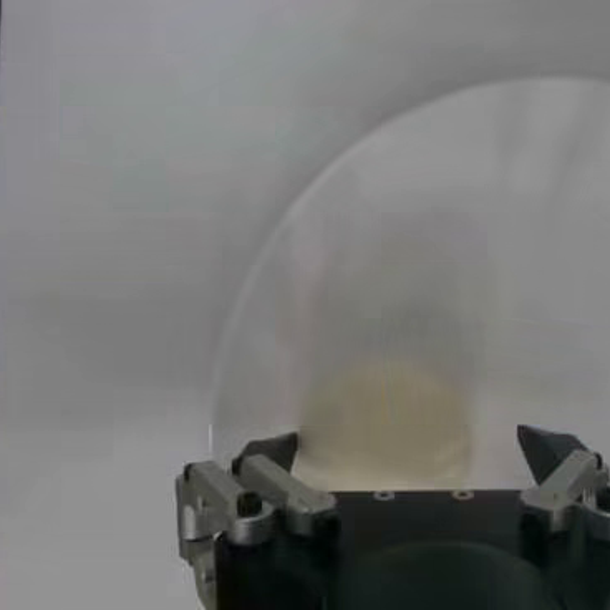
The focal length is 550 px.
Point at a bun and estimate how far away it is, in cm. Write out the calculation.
Position in the image: (411, 448)
Edges: (302, 424), (469, 424)
Span in pixels = 469 - 302 = 167 px
True span ~ 7.9 cm
Depth = focal length * true span / span in pixels = 550 * 7.9 / 167 = 26.0 cm
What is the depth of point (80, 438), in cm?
24.1
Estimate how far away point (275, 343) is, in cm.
23.7
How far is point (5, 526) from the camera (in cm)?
23.9
